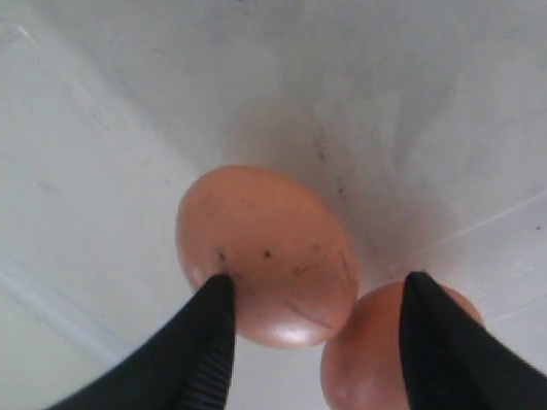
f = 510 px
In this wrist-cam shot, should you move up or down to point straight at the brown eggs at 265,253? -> up
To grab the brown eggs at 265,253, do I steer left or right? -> left
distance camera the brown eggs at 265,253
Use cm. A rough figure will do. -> 12
